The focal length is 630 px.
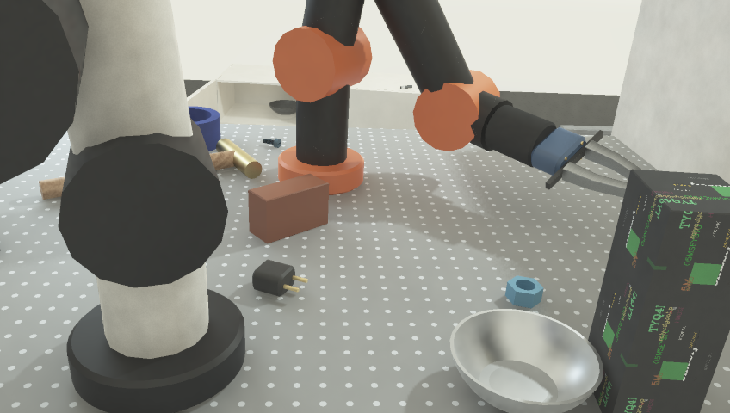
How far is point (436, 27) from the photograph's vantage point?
0.799 metres

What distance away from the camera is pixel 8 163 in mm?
285

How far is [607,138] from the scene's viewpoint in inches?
46.01

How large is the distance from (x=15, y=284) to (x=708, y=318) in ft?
2.048

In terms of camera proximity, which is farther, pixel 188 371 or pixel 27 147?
pixel 188 371

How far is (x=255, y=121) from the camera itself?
7.273 feet

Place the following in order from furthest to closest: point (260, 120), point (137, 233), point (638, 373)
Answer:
point (260, 120), point (638, 373), point (137, 233)

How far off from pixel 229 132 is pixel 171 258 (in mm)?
677

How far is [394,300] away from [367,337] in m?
0.069

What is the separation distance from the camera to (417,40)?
80.1 centimetres

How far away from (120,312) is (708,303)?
1.397ft

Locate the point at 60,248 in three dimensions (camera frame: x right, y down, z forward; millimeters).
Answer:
(-339, 47, 700)

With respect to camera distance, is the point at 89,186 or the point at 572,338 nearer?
the point at 89,186

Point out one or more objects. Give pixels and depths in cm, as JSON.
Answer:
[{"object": "bowl", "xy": [525, 361], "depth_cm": 55.5}, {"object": "nut", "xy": [524, 292], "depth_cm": 63.6}, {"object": "block", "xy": [287, 207], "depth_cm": 73.4}, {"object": "charger", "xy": [275, 278], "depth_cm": 62.5}]

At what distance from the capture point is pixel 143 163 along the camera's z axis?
404 mm

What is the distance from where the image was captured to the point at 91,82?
1.288 ft

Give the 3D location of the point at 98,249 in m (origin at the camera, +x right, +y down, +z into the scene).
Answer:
(-0.177, 0.028, 0.418)

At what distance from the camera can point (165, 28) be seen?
0.409 meters
